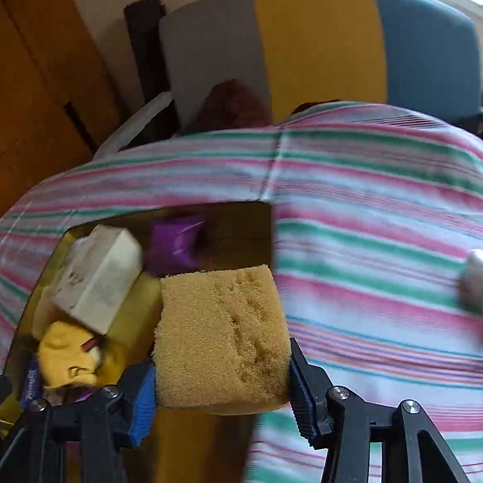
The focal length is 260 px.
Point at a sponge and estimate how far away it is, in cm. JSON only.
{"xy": [222, 345], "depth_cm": 10.5}
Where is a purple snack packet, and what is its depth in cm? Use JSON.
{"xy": [171, 255], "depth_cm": 23.0}
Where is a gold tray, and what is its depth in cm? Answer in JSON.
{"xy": [180, 478], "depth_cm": 15.4}
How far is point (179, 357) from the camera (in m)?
0.102
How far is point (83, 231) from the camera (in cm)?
29.0
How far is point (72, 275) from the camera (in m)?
0.220
